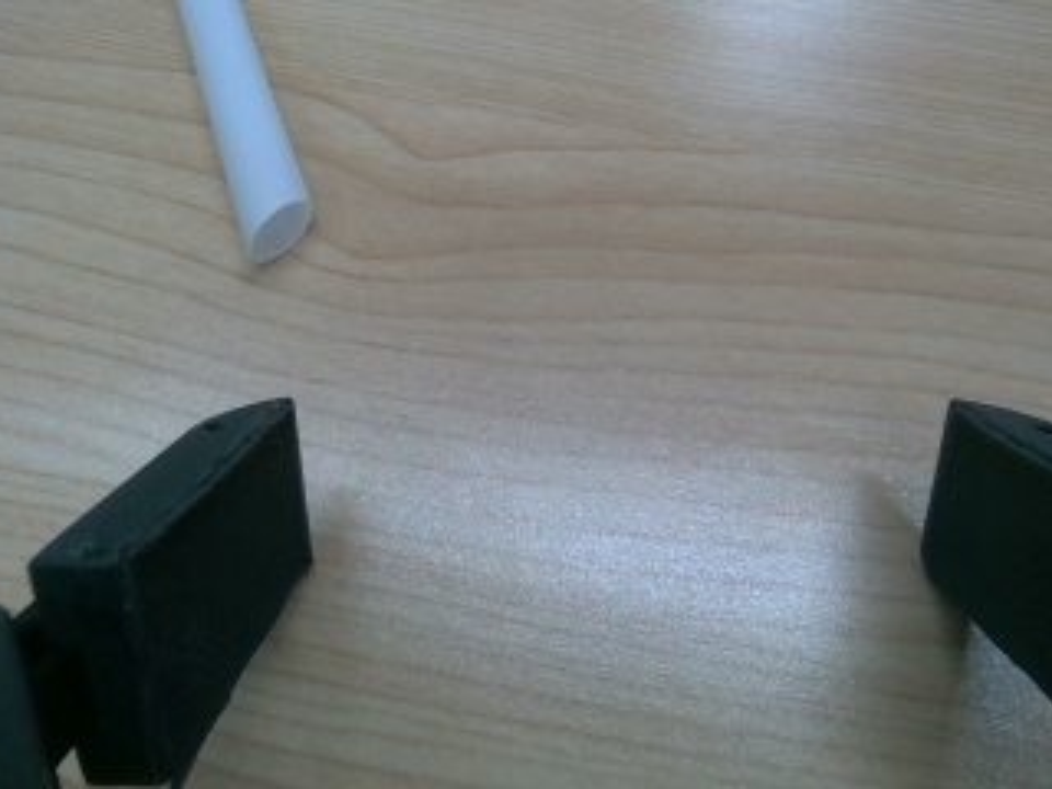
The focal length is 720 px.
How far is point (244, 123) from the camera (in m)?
0.126
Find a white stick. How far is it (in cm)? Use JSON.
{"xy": [274, 208], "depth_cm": 11.7}
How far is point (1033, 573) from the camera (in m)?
0.070
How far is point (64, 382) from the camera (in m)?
0.113
